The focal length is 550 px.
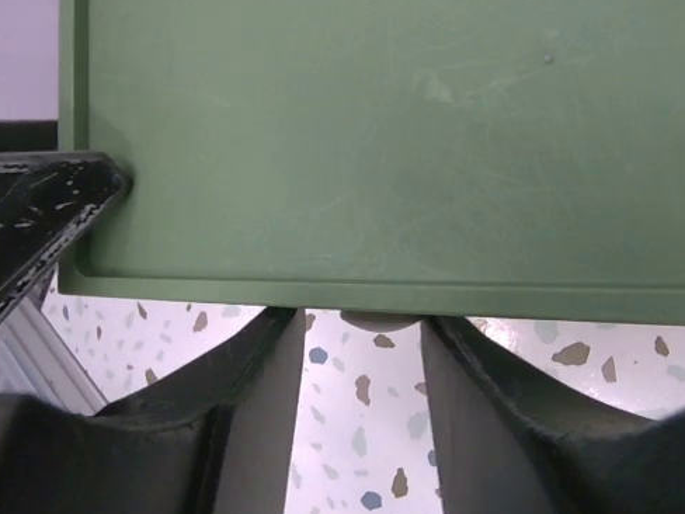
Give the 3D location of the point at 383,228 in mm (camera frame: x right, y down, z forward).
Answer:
(8, -6, 106)

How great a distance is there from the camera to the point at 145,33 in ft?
0.476

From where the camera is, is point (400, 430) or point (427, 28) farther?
point (400, 430)

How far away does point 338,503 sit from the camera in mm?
378

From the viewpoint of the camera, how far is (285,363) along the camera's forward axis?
113 millimetres

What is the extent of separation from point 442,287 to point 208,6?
8.8cm

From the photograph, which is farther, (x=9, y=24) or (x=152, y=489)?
(x=9, y=24)

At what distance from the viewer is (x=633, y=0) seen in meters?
0.080

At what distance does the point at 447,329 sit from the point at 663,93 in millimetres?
57

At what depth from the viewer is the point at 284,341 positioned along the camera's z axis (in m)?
0.112

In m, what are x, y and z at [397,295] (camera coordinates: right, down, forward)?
(0.011, 0.007, 0.105)

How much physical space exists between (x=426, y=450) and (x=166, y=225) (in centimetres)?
25.7

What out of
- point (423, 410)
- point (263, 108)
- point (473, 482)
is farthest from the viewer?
point (423, 410)

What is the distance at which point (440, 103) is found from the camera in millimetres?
98

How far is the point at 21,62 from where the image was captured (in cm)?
45.6

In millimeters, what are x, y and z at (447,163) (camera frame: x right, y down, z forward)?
(19, -17, 98)

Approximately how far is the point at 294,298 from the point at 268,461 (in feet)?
0.116

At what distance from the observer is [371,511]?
0.365 metres

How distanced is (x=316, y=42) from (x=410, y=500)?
0.311 m

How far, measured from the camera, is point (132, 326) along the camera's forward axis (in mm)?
499

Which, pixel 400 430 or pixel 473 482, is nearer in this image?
pixel 473 482

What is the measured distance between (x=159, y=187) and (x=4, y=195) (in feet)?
0.116

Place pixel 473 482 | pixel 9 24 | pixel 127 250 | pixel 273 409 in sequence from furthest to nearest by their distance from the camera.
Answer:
pixel 9 24
pixel 127 250
pixel 273 409
pixel 473 482
